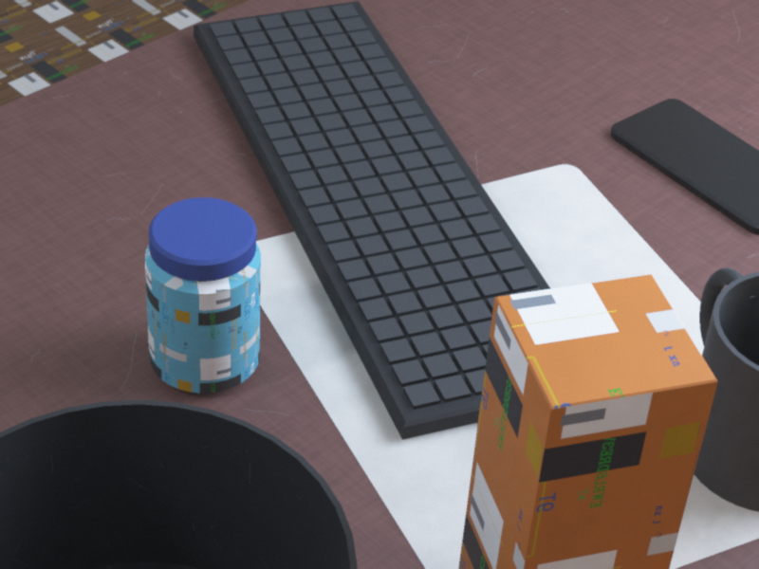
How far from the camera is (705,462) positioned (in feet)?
3.026

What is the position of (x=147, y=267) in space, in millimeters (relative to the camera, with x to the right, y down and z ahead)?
(-127, -9, 921)

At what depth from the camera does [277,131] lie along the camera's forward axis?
44.66 inches

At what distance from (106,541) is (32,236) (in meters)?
0.280

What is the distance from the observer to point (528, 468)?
2.316ft

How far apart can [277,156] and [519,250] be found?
0.588 ft

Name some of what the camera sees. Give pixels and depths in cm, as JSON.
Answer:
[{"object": "keyboard", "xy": [375, 202], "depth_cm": 108.1}, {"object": "mug", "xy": [735, 388], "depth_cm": 87.8}]

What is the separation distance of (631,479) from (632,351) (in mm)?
57

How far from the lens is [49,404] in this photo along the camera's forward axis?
95.0 cm

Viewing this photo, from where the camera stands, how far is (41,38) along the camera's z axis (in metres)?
2.747

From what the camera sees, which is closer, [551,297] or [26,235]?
[551,297]

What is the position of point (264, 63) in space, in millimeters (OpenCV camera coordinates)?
(-82, -158, 1197)

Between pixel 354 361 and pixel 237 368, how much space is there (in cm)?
7.6

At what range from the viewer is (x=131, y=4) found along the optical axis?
284.3 cm

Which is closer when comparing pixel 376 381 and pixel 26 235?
pixel 376 381

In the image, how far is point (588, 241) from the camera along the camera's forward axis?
1090 mm

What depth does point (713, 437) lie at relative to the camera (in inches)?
35.75

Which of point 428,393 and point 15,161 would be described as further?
point 15,161
